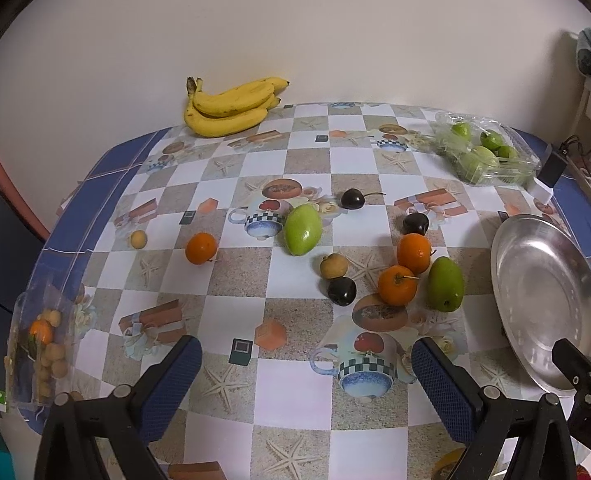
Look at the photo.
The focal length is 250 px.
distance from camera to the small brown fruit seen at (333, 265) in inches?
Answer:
9.2 in
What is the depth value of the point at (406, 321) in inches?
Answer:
8.3 in
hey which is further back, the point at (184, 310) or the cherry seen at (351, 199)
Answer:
the cherry seen at (351, 199)
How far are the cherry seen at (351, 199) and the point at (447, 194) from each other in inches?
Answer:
5.7 in
